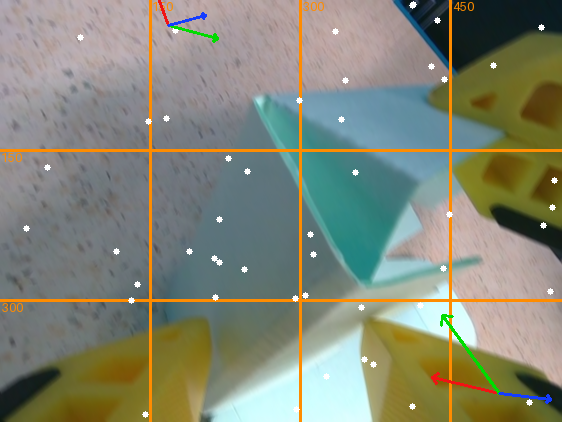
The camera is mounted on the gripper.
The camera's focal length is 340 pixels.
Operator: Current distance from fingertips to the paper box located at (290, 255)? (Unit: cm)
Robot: 3.5 cm
